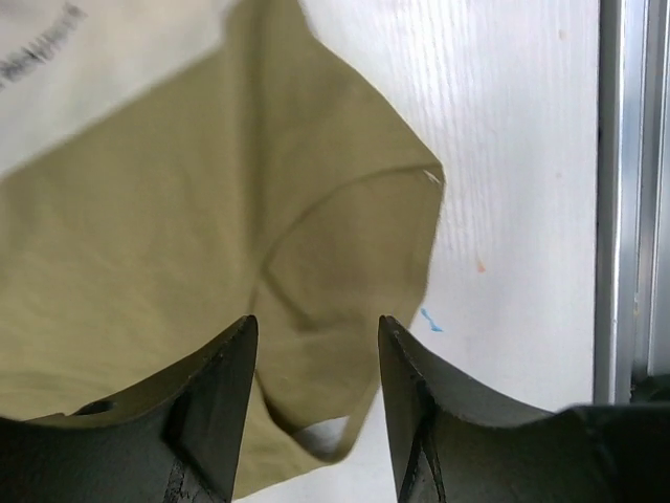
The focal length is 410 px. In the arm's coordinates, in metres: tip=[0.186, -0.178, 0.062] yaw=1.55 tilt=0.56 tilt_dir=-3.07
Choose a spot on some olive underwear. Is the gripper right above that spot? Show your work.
Olive underwear: pixel (157, 231)
Where the gripper would land: (329, 274)
Error right in the picture ≈ -0.081 m
Error up in the picture ≈ 0.020 m
Picture right, in the arm's axes = (cos(yaw), sin(yaw)) = (cos(1.55), sin(1.55)) = (0.021, 1.000)
Picture up, in the arm's axes = (-sin(yaw), cos(yaw)) = (-1.000, 0.021)
Move = error right × picture right + error up × picture up = -0.081 × (0.021, 1.000) + 0.020 × (-1.000, 0.021) = (-0.022, -0.081) m
Target = tip + move = (0.186, -0.178) + (-0.022, -0.081) = (0.164, -0.259) m
Length of the move = √((-0.022)² + (-0.081)²) = 0.084 m
Lined up (within 0.02 m)? 0.084 ≥ 0.02, so no
